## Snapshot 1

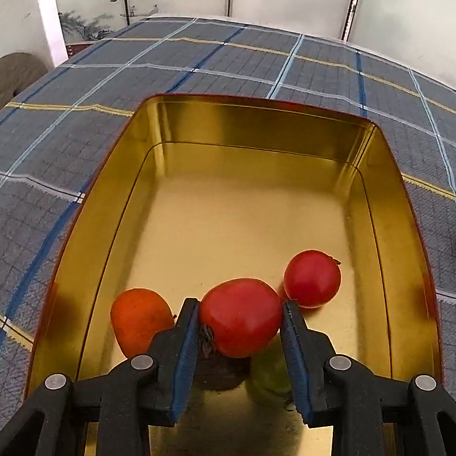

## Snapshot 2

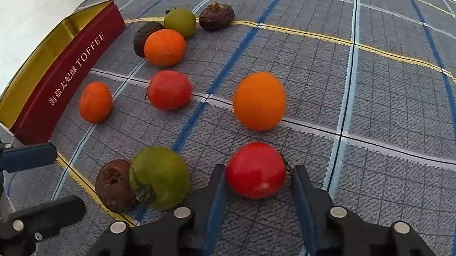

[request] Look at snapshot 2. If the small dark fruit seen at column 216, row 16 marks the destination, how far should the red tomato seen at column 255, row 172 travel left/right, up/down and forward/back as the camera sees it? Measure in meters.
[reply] left: 0.04 m / up: 0.13 m / forward: 0.11 m
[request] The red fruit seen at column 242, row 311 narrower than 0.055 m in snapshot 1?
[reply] yep
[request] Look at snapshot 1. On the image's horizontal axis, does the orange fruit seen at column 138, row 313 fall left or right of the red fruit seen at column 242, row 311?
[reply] left
